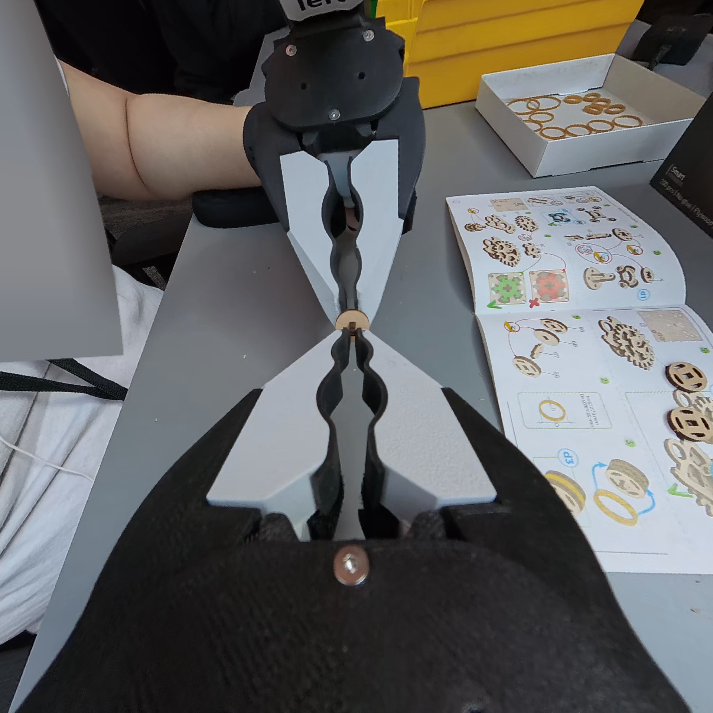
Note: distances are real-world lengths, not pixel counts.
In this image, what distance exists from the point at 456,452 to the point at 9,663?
0.39m

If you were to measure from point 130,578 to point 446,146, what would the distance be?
0.44 meters

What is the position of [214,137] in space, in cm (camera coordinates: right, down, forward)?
(-13.0, -20.1, 27.5)

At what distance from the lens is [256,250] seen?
28.5 centimetres

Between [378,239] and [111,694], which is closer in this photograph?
[111,694]

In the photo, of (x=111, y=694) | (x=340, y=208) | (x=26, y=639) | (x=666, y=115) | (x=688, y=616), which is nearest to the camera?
(x=111, y=694)

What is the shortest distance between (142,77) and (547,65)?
3.641 feet

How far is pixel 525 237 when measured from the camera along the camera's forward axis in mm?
240

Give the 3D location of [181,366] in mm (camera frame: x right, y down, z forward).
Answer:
(-129, 7, 222)

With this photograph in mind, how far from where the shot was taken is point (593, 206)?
0.857ft

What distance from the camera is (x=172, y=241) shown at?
474 mm

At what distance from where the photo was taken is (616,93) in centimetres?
37.5

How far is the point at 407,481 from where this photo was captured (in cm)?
6.7

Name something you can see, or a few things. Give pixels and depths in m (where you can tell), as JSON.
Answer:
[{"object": "small round wooden disc", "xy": [347, 321]}, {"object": "black box", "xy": [691, 174], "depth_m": 0.246}, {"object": "open instruction booklet", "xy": [578, 346], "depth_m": 0.196}]

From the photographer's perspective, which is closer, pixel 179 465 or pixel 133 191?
pixel 179 465

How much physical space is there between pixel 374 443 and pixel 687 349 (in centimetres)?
23.3

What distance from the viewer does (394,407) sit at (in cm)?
8.8

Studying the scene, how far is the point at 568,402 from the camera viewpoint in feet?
0.58
